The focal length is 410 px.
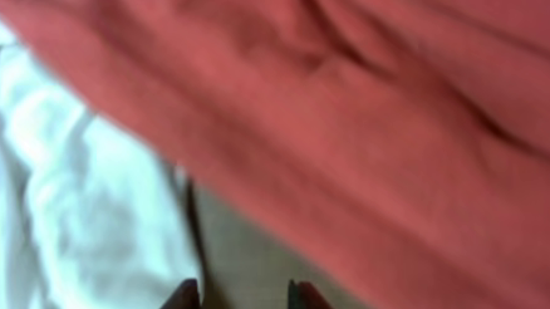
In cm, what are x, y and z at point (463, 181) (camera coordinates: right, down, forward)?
(6.6, 0.9, 14.5)

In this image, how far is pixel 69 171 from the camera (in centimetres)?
18.9

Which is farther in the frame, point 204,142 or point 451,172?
point 204,142

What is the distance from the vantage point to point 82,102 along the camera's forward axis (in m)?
0.186

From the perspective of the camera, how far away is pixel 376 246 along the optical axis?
155 mm

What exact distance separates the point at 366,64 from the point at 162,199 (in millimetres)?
103

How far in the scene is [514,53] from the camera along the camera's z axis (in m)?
0.138

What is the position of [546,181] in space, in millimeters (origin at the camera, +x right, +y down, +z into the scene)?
(89, 9, 137)

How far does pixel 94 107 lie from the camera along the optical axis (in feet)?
0.599

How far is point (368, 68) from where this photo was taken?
156 millimetres

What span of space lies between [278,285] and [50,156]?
12.4 cm

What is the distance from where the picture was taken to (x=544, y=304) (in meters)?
0.138

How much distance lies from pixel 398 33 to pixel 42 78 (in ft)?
0.545

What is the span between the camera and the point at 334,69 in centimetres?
15.9

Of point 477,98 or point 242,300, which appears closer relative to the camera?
point 477,98

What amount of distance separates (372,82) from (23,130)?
168 millimetres

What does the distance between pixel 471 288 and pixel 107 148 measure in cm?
16.0

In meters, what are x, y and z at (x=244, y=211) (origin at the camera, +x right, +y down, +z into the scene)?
(-0.013, 0.024, 0.171)

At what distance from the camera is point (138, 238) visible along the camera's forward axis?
180 millimetres

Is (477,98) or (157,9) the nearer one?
(477,98)

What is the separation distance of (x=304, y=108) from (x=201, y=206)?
6.2cm
